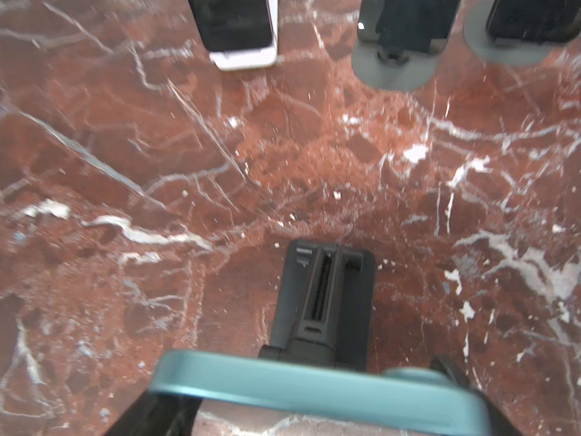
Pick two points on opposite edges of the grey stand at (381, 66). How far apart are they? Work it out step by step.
Actual span: about 7.9 cm
Edge pixels: (351, 61), (431, 76)
Span in pixels = sqrt((431 - 351)^2 + (76 - 61)^2) = 81 px
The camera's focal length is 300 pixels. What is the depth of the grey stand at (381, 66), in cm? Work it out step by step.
Depth = focal length * actual span / span in pixels = 300 * 7.9 / 81 = 29.3 cm
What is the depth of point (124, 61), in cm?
33.9
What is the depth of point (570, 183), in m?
0.24
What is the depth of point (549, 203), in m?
0.24
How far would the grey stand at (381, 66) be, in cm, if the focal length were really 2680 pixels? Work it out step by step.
Depth = focal length * actual span / span in pixels = 2680 * 7.9 / 81 = 261.4 cm
